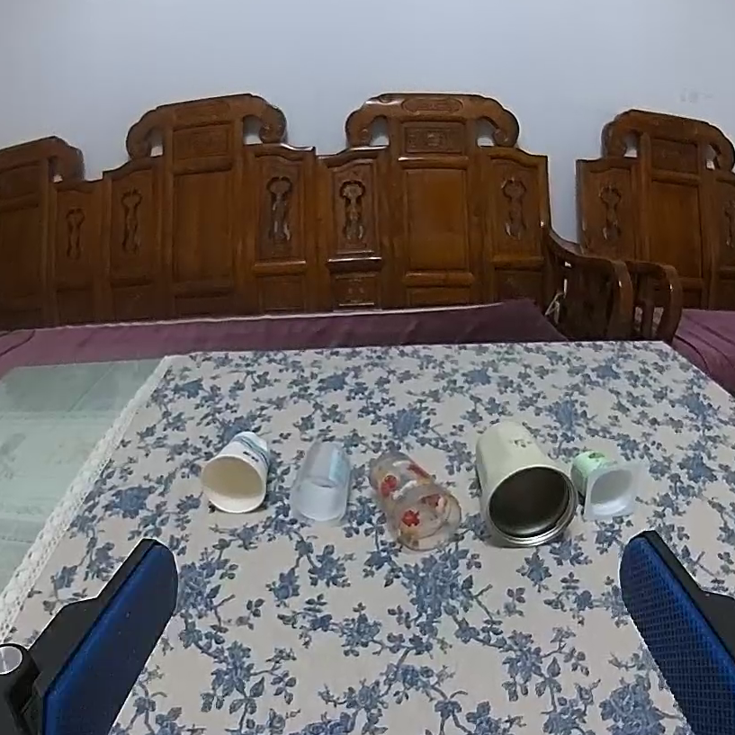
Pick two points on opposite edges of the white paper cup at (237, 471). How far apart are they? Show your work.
Real size ≈ 6.8 cm
Edge pixels: (219, 452), (263, 499)
Size in the image = √((263 − 219)² + (499 − 452)²) = 64 px
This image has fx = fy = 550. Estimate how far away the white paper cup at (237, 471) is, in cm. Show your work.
Depth = focal length × real size / size in the image = 550 × 6.8 / 64 = 58.4 cm
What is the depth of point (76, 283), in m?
1.57
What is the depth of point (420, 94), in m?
1.51
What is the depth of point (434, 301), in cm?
164.3
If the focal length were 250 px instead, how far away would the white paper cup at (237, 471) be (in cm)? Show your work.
Depth = focal length × real size / size in the image = 250 × 6.8 / 64 = 26.6 cm
